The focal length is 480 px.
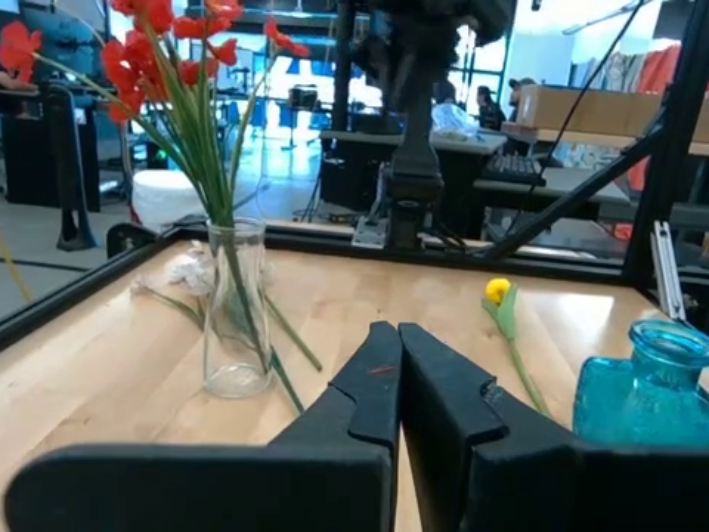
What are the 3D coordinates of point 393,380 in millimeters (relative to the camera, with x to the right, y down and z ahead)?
(6, 19, 77)

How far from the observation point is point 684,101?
648mm

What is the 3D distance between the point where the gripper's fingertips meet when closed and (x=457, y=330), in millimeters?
457

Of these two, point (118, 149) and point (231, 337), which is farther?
point (118, 149)

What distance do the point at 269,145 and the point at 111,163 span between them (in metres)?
1.494

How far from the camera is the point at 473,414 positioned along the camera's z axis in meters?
0.066

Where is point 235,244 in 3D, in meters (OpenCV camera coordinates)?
(-0.092, -0.017, 0.371)

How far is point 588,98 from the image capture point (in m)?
2.220

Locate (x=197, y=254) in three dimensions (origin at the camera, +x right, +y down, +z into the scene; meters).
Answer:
(-0.235, -0.017, 0.713)

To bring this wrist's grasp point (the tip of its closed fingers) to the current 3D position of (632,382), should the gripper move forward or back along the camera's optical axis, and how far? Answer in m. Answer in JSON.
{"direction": "forward", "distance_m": 0.163}

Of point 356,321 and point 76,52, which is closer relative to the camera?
point 356,321

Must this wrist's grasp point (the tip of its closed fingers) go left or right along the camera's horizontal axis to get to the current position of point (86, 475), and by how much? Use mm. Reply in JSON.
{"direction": "left", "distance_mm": 30}

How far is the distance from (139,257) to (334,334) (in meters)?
0.324

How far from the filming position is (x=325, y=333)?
20.34 inches

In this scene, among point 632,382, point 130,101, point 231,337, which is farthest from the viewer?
point 231,337

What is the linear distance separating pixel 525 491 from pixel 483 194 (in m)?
1.197

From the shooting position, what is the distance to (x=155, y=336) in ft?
1.575

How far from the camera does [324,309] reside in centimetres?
57.3

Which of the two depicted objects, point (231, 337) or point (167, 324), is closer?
point (231, 337)

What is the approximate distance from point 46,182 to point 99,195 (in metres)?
0.386

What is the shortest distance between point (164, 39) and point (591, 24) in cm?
498.2

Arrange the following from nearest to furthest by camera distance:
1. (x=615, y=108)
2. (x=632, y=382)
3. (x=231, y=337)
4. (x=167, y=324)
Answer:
(x=632, y=382), (x=231, y=337), (x=167, y=324), (x=615, y=108)

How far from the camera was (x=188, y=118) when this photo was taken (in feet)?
1.107

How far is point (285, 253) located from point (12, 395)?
1.435 feet

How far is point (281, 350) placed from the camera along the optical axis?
476mm

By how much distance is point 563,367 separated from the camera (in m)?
0.488

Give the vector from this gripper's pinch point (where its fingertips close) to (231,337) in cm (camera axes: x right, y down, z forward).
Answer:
(-11.3, 4.0, 29.0)
